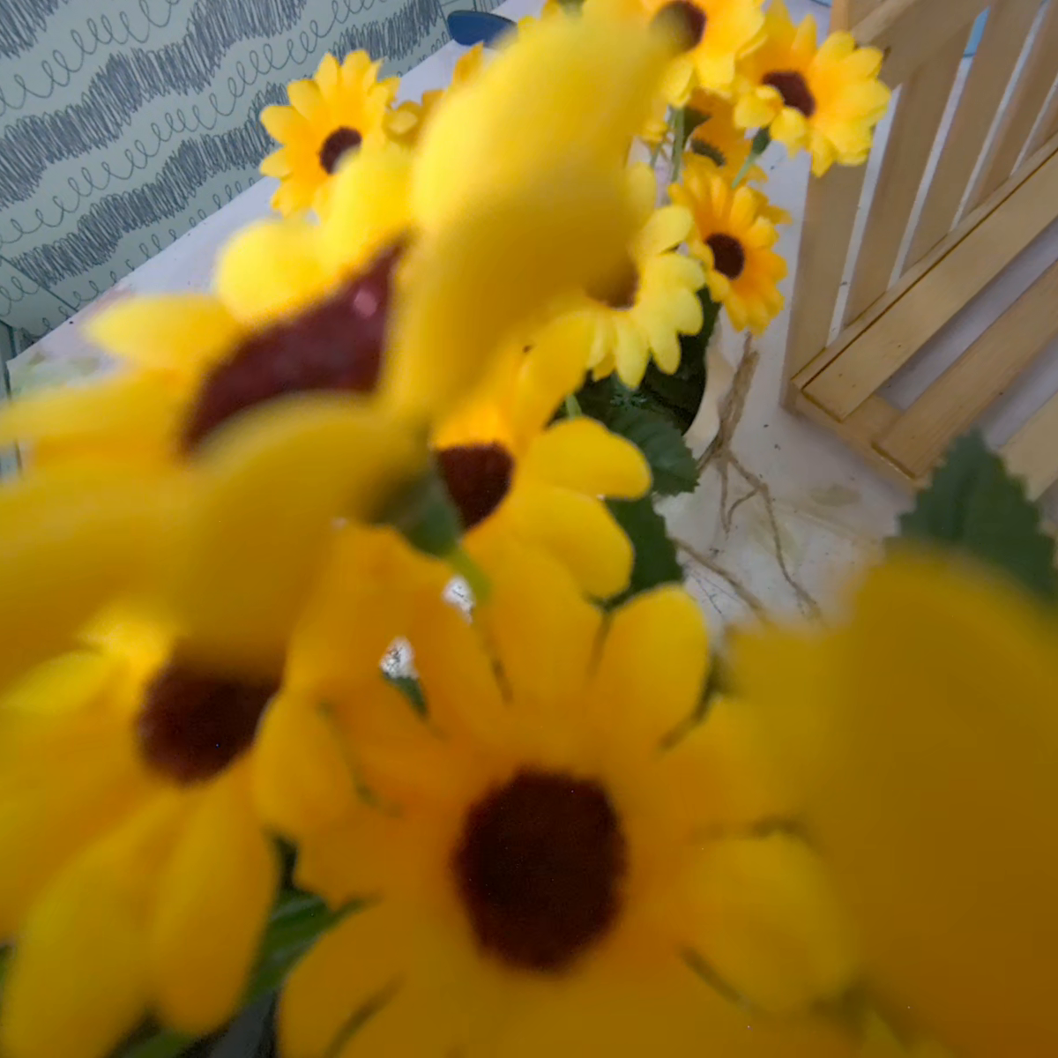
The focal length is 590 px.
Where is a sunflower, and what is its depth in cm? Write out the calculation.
Pixel: (808, 93)
Edge pixels: (747, 55), (873, 126)
Size in the image = sqrt((873 - 747)**2 + (126 - 55)**2) = 145 px
Physical size ~ 2.9 cm
Distance = focal length * physical size / size in the image = 590 * 2.9 / 145 = 11.8 cm
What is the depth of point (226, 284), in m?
0.08
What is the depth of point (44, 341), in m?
0.41
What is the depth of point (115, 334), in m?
0.07
